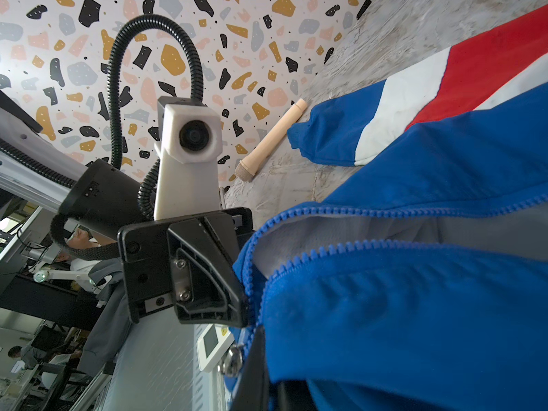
**Question:** Where along the depth axis is the spot at <2, 165>, counting from the camera? Tell me briefly.
**Answer:** I'd estimate 9.2in.

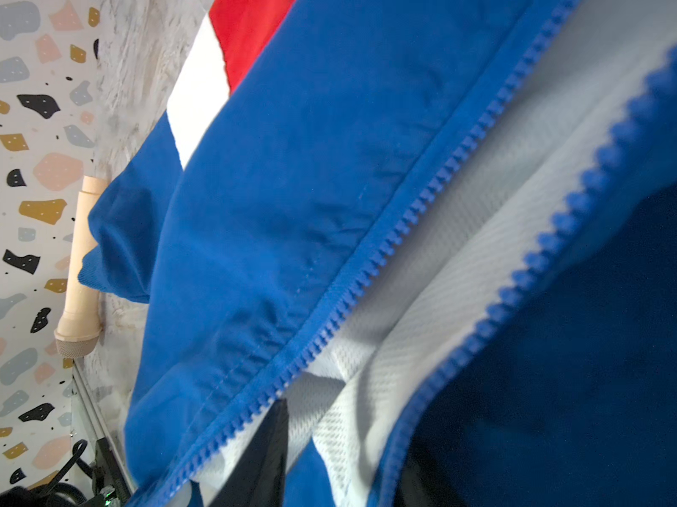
**Question:** Where along the depth axis is the spot at <351, 194>, counting from the camera? Tell me briefly.
**Answer:** I'd estimate 3.5in.

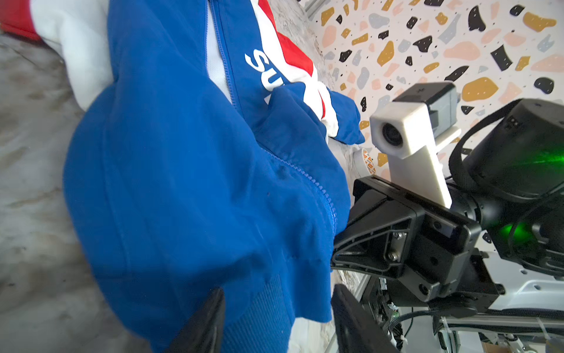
**Question:** Where along the depth axis is the spot at <333, 212>, counting from the camera? Tell me briefly.
**Answer:** I'd estimate 5.7in.

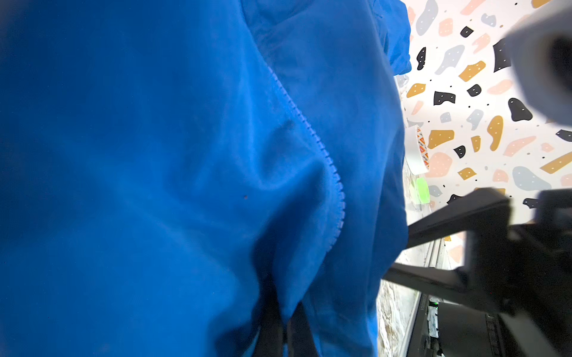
**Question:** Where along the depth axis is the spot at <285, 70>, counting from the camera? Tell me briefly.
**Answer:** I'd estimate 2.9in.

